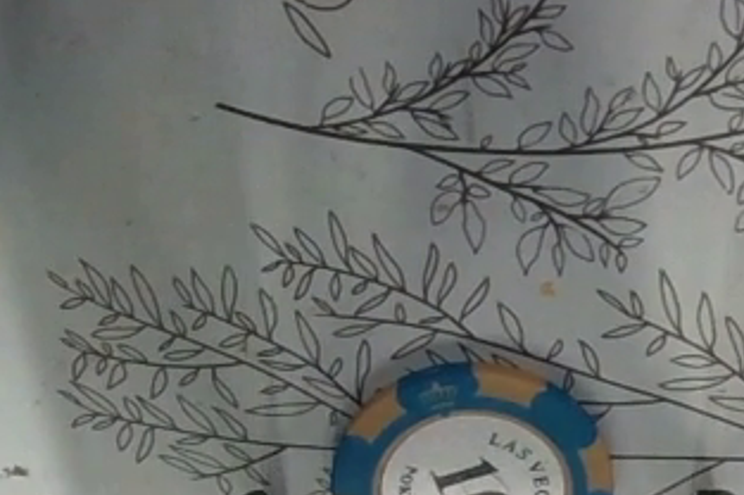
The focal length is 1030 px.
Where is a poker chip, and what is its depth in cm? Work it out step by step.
Pixel: (471, 474)
Endpoints: (331, 480), (612, 480)
Apparent span = 612 - 331 = 281 px
Physical span ≈ 4.0 cm
Distance = focal length · physical span / apparent span = 1030 · 4.0 / 281 = 14.7 cm
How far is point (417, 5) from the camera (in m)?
0.116
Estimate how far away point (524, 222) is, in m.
0.129
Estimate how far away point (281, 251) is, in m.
0.130
